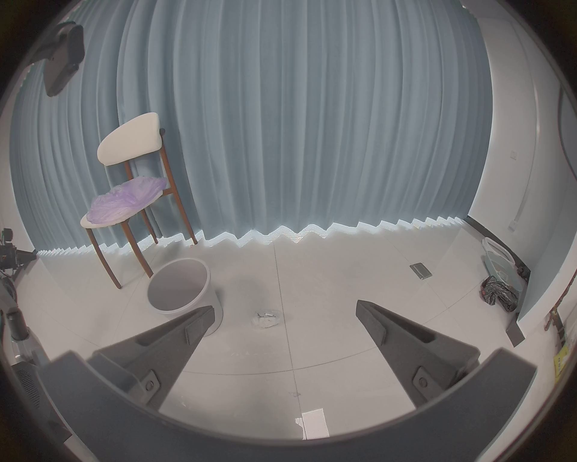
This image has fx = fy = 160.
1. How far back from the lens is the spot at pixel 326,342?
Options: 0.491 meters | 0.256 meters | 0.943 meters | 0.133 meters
0.491 meters
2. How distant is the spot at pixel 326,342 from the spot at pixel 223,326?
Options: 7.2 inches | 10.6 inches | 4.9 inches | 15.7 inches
15.7 inches
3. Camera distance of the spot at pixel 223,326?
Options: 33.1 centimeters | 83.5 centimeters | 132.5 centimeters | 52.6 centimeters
52.6 centimeters
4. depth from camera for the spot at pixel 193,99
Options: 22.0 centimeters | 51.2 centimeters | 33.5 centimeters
51.2 centimeters
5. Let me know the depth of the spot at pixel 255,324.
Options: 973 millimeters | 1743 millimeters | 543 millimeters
543 millimeters
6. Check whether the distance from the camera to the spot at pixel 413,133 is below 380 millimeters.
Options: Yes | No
No
